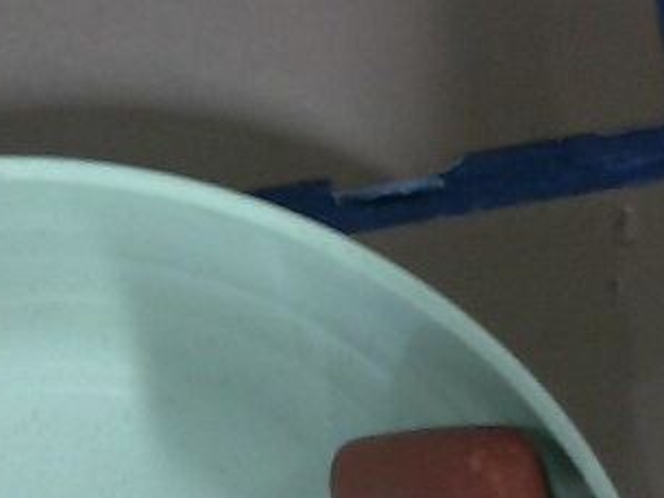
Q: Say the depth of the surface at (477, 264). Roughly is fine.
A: approx. 7 in
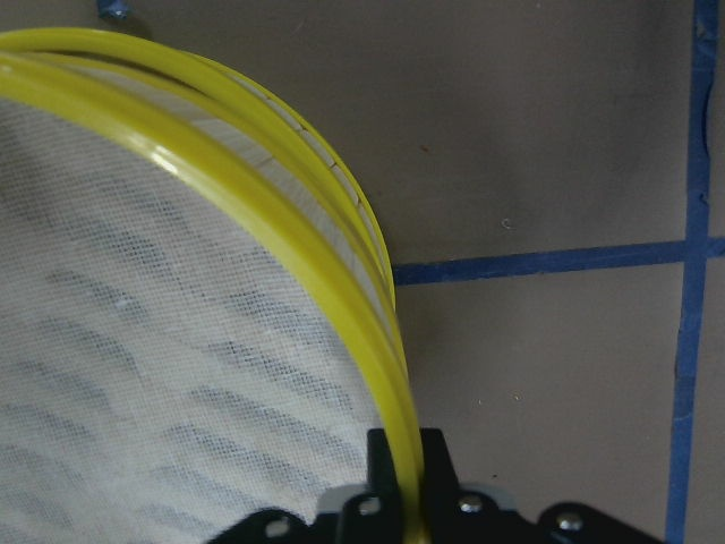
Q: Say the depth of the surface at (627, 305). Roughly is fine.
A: approx. 10 in
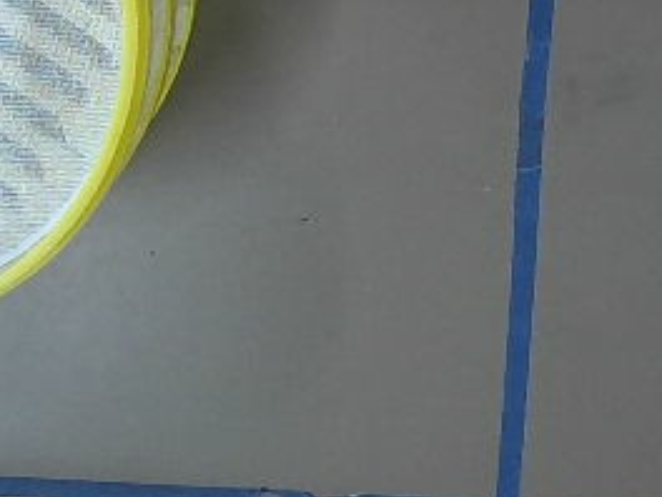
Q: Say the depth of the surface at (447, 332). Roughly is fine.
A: approx. 20 in
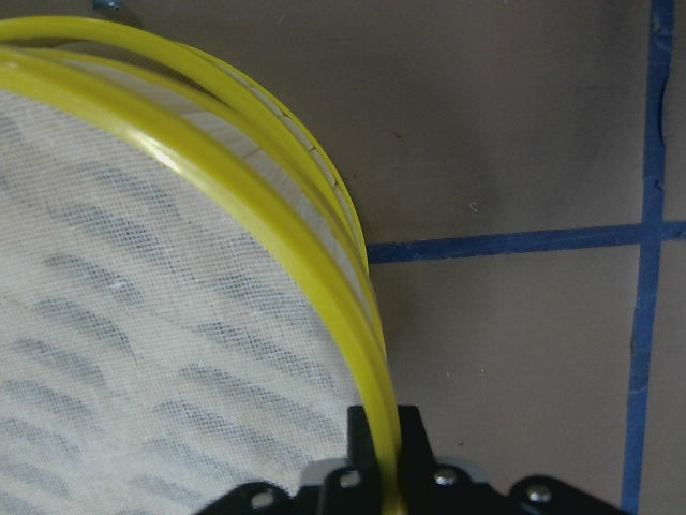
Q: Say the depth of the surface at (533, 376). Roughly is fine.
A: approx. 10 in
